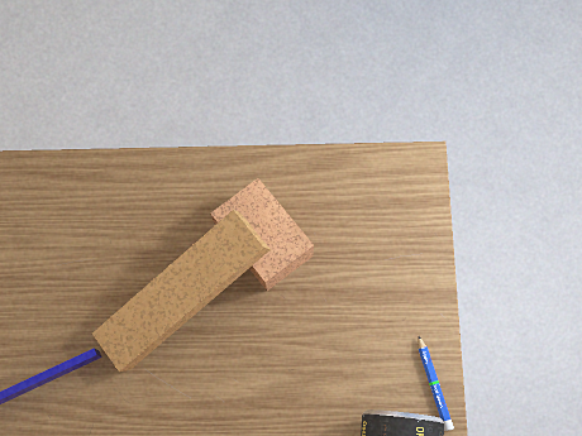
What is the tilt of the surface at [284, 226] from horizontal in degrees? 0°
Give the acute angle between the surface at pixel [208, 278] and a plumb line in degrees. 75°
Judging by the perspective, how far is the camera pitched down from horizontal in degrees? 72°
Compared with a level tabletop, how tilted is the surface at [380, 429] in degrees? 39°
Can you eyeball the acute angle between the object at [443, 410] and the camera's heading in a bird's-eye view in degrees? 14°
